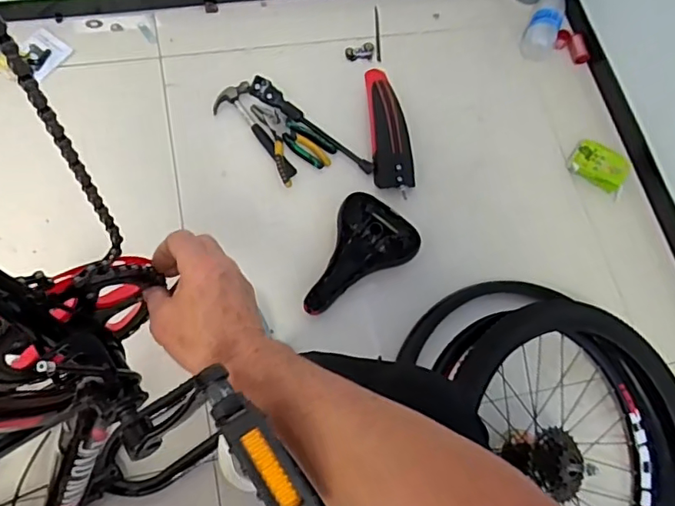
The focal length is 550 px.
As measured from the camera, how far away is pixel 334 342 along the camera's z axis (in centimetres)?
95.6

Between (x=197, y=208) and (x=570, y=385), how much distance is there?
0.740 metres

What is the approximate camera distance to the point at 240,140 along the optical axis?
1040mm

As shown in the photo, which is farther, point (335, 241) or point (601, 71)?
point (601, 71)

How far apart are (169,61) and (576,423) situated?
1.043 m

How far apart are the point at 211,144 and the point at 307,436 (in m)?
0.783

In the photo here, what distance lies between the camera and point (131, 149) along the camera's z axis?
102.6 cm

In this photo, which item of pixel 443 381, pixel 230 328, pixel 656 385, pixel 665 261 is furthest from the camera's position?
pixel 665 261

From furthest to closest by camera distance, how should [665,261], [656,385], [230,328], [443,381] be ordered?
[665,261]
[656,385]
[443,381]
[230,328]

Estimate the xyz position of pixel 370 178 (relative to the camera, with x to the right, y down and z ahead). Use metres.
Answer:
(0.063, -0.145, 1.060)

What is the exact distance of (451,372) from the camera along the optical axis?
2.624 ft

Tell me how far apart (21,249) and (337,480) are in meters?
0.809

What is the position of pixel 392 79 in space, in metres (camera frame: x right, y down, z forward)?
(0.114, -0.366, 1.157)

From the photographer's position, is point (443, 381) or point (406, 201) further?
point (406, 201)

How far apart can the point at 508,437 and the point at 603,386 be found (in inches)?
9.24

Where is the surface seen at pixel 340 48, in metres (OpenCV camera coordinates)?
(0.004, -0.433, 1.151)

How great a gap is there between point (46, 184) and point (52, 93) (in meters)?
0.221

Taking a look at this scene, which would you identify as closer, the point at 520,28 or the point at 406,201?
the point at 406,201

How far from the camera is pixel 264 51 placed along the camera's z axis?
1110 mm

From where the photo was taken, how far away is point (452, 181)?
1101 millimetres

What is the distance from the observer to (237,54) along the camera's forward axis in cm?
110.0

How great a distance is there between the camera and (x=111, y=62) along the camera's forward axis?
106.5 cm

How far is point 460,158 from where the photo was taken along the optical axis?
1.118 m
